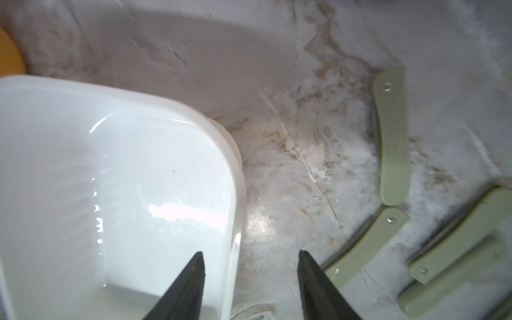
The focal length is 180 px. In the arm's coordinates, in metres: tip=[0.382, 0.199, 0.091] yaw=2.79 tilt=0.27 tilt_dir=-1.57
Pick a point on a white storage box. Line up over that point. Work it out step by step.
White storage box: pixel (238, 180)
Going straight down, the gripper lands at: (261, 200)
Gap right in the image ≈ -0.008 m
Gap up in the image ≈ 0.041 m
Image right, in the arm's axes = (cos(yaw), sin(yaw)) = (cos(2.79), sin(2.79)) = (-0.939, 0.344)
Image up, in the arm's axes = (-sin(yaw), cos(yaw)) = (-0.344, -0.939)
Move = gap right * image right + gap up * image up = -0.008 * (-0.939, 0.344) + 0.041 * (-0.344, -0.939) = (-0.007, -0.041) m
New position = tip + move = (0.382, 0.199) + (-0.007, -0.041) = (0.375, 0.158) m
Length of the move = sqrt((-0.007)^2 + (-0.041)^2) = 0.042 m
Already lined up (within 0.02 m)? 0.042 >= 0.02, so no
